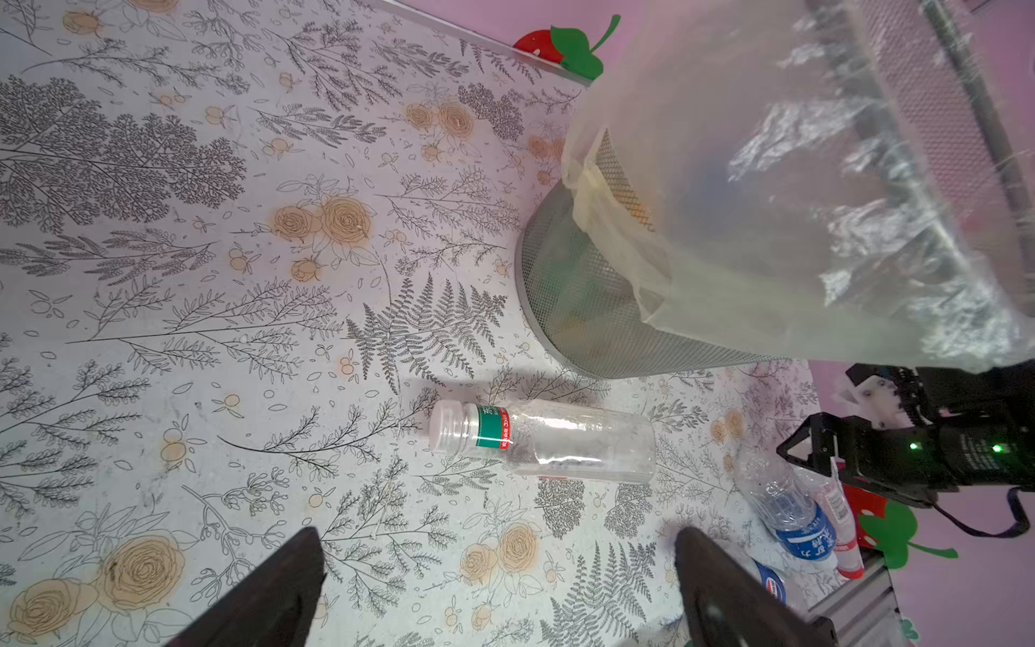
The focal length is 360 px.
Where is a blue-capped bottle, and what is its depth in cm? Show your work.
Position in the image: (785, 506)
Edges: (762, 519), (804, 489)
Span in the image = sqrt((804 - 762)^2 + (519 - 489)^2) = 52 px
Real span: about 5.9 cm
Distance from the camera = focal length * real span / span in the image = 360 * 5.9 / 52 = 40.8 cm
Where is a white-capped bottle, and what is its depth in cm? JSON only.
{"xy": [551, 439], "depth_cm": 28.9}
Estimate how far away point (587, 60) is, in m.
0.505
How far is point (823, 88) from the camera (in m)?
0.125
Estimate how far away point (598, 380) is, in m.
0.400
